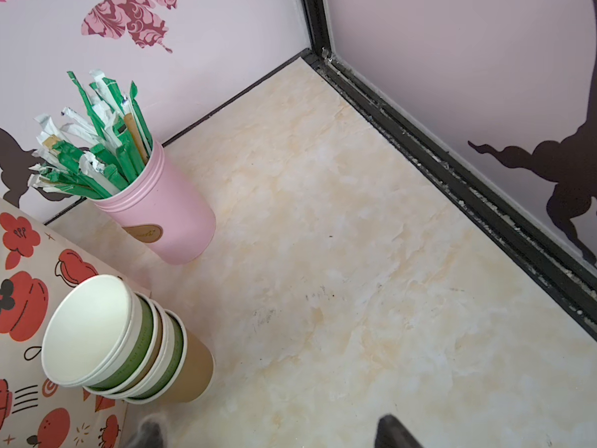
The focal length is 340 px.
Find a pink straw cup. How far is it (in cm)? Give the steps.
Location: (159, 208)
Endpoints: (135, 237), (192, 185)
Size in the image = √((192 - 135)² + (237 - 185)²) = 77 px
True size ≈ 9.9 cm
Distance = focal length · true size / size in the image = 340 · 9.9 / 77 = 43.7 cm
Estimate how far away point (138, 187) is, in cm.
38.2
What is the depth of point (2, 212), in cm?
30.6
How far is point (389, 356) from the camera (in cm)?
34.7
